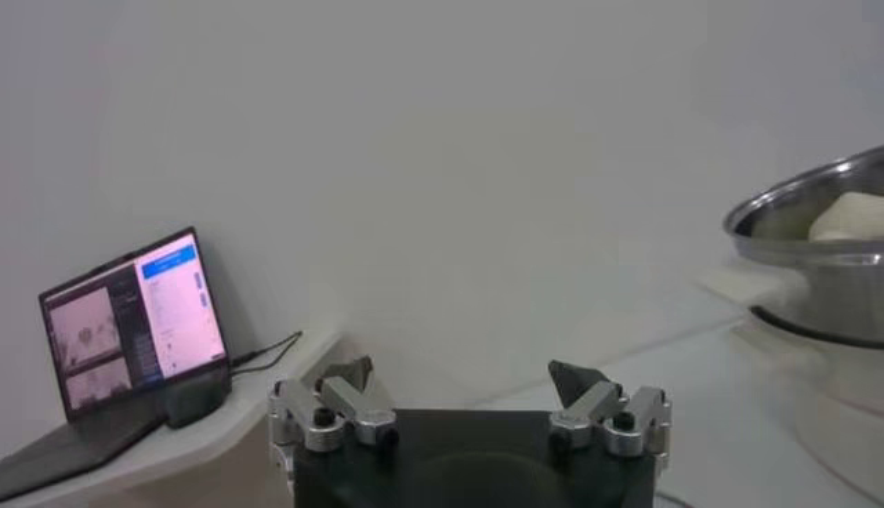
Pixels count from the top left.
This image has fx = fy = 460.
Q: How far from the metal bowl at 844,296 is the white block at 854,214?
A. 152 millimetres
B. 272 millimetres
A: A.
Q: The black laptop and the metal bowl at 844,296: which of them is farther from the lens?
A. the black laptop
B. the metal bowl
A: A.
